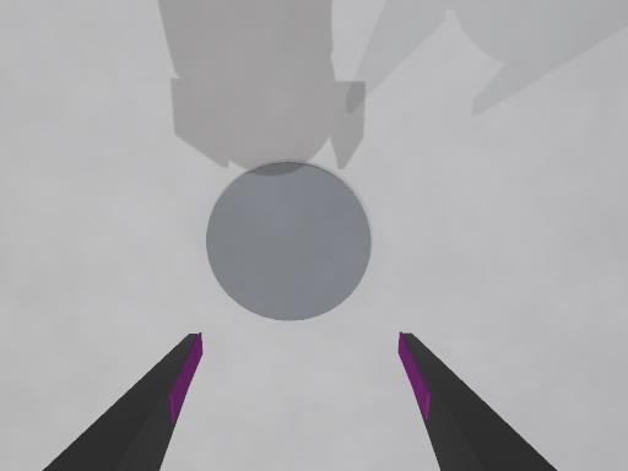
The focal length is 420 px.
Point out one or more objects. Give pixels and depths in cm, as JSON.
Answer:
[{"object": "coaster", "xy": [288, 242], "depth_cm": 26.6}]

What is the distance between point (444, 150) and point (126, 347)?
24.8 cm

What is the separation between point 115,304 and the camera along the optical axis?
0.919ft

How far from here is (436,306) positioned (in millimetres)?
284

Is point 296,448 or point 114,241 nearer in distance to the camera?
point 114,241

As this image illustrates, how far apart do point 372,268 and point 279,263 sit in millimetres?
61

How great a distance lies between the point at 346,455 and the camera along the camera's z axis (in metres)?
0.315

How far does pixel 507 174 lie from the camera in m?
0.261

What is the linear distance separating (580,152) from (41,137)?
1.074 ft

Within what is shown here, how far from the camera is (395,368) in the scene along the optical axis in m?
0.296

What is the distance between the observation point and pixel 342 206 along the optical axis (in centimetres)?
26.0

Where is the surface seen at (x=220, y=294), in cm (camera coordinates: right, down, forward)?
(-6.2, 4.0, 27.9)

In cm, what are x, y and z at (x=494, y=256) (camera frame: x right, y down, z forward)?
(11.9, 1.4, 27.5)

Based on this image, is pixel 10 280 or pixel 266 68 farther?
pixel 10 280

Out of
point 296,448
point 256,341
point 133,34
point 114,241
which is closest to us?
point 133,34

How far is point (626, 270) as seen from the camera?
27.9 cm

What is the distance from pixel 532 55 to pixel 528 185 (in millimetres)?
76

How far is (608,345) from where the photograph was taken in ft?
0.963
